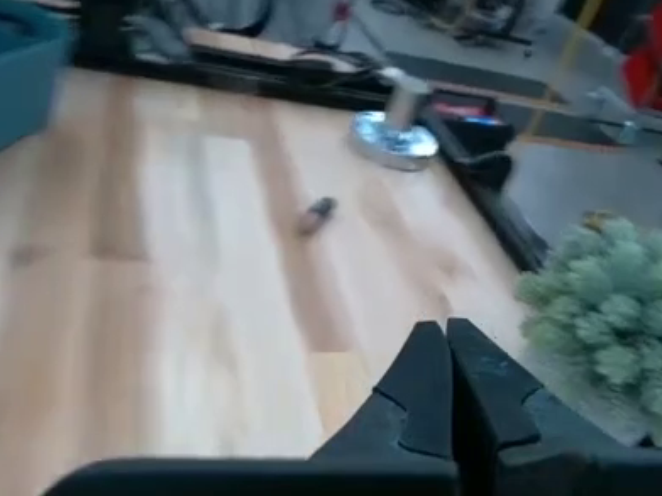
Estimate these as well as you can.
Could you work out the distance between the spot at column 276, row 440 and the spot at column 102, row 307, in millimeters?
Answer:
My estimate is 138 millimeters.
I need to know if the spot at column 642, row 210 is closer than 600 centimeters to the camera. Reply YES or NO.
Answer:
YES
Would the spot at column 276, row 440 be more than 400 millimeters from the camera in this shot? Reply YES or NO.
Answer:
NO
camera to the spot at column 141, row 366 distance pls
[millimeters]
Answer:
323 millimeters.
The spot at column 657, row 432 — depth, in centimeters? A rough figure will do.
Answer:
About 28 centimeters from the camera.
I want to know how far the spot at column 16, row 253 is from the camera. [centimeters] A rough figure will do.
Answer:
The spot at column 16, row 253 sits about 37 centimeters away.
